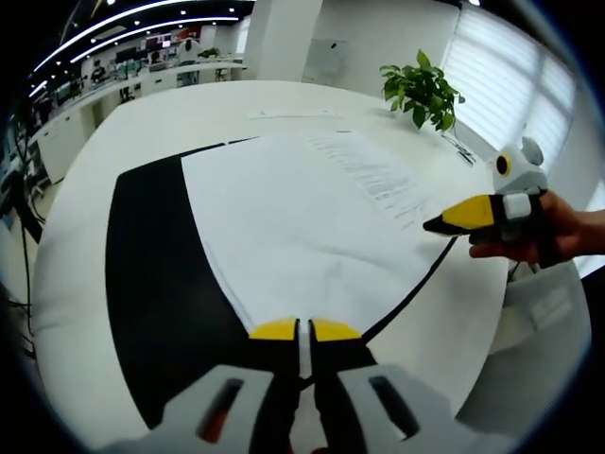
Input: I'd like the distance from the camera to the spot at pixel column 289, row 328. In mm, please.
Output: 96
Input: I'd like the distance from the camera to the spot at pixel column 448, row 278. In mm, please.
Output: 191
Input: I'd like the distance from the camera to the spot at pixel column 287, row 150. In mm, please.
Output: 284
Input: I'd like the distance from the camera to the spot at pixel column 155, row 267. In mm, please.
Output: 133
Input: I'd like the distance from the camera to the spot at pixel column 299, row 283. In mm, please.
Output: 152
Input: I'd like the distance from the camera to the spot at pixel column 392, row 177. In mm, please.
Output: 298
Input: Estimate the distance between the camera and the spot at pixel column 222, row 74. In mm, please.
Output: 3511
